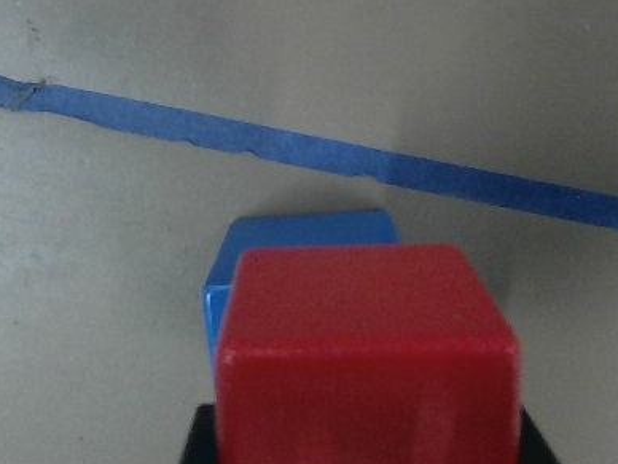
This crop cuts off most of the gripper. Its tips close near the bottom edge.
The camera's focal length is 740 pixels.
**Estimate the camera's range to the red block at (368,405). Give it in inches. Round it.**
5 inches.

